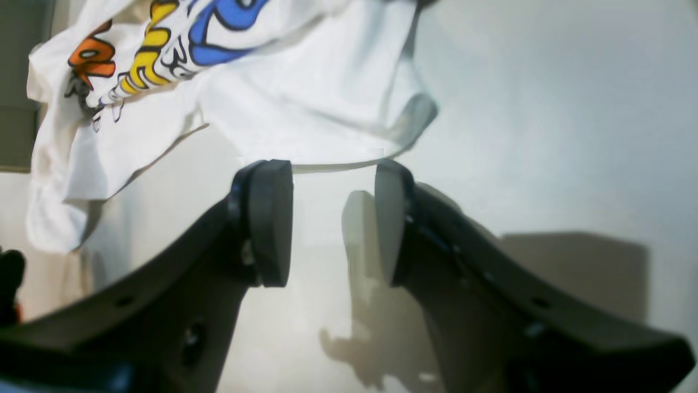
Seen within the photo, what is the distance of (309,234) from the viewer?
182 millimetres

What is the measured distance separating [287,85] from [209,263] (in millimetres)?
138

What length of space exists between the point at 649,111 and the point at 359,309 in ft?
0.49

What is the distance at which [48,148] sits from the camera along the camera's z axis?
0.35m

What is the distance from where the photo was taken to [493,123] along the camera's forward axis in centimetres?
13.3

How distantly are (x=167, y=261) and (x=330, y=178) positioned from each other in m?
0.12

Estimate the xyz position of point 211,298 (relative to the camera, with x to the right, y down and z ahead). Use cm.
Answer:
(-3.3, 2.5, 7.3)

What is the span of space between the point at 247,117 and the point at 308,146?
2.11 inches

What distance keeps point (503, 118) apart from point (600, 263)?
0.07 m

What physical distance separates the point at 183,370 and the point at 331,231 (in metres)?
0.12

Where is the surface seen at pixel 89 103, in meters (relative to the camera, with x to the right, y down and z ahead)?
(-0.292, -0.106, 0.335)

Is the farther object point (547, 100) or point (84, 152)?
point (84, 152)

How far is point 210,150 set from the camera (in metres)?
0.23

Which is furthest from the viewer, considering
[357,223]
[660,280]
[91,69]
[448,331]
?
[91,69]

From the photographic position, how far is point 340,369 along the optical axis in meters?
0.17

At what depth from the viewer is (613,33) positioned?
0.11 meters

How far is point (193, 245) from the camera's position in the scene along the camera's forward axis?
0.236 ft

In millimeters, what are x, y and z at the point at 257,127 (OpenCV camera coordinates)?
(-59, -45, 196)

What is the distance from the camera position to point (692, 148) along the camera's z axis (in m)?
0.10

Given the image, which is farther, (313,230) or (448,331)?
(313,230)

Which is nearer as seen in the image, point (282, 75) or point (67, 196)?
point (282, 75)

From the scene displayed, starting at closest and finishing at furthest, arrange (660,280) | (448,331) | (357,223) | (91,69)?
(448,331) < (660,280) < (357,223) < (91,69)

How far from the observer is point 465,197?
0.453 ft
